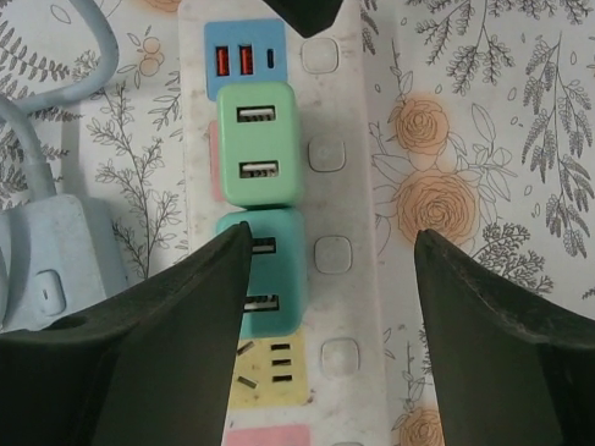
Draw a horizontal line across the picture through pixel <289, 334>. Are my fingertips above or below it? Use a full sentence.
In the picture, the fingertips are above pixel <289, 334>.
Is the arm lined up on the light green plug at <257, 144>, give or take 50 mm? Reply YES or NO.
YES
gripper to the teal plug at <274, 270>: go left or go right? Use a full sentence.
The lateral correction needed for the teal plug at <274, 270> is to the left.
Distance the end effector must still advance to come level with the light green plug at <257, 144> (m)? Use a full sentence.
The fingertips would come level with the light green plug at <257, 144> after a forward move of 0.026 m.
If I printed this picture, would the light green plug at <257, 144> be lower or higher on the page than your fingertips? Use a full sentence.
In the picture, the light green plug at <257, 144> appears higher than the fingertips.
